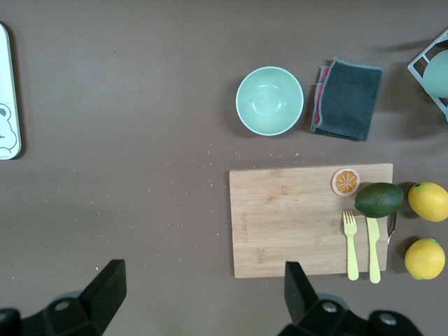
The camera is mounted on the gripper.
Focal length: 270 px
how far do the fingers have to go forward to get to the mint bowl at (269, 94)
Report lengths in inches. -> 14.6 in.
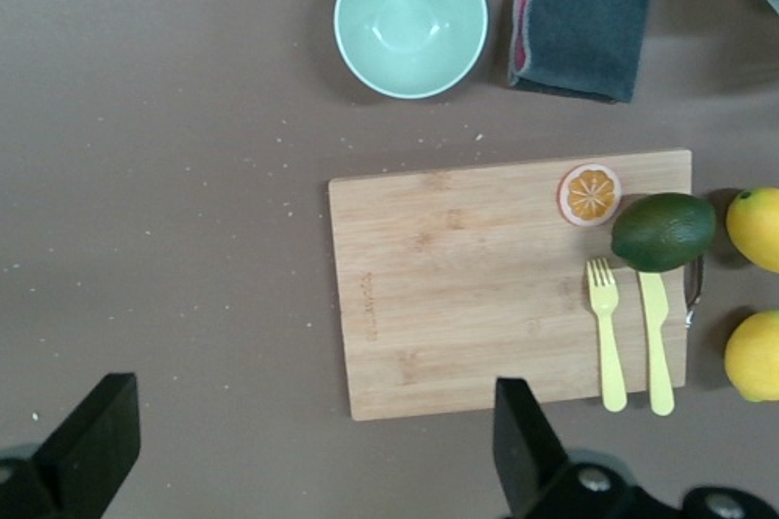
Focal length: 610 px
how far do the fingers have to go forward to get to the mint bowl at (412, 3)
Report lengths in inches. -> 14.3 in.
